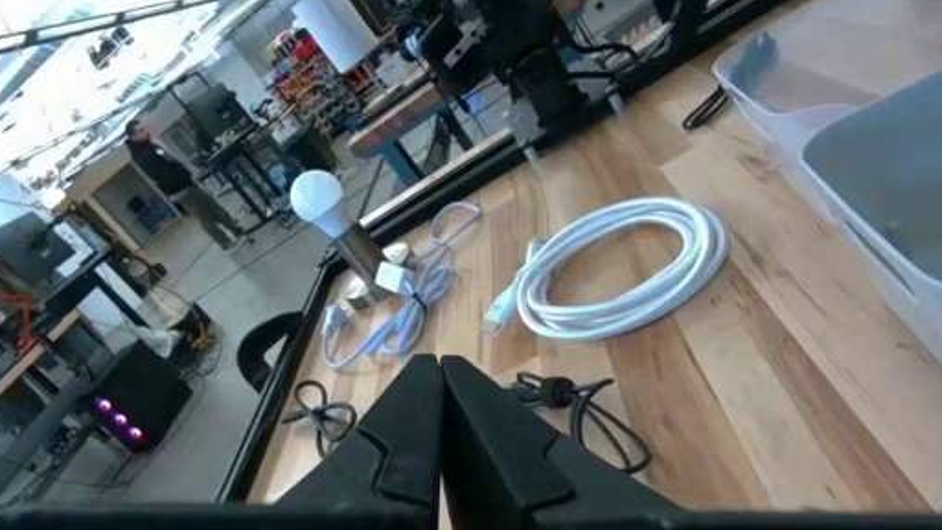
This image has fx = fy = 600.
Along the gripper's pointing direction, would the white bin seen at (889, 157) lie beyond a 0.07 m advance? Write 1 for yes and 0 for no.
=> 1
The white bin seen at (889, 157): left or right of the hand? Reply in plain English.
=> Hmm, right.
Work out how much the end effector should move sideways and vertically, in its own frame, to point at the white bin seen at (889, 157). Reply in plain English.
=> It's 0.214 m to the right and 0.021 m up.
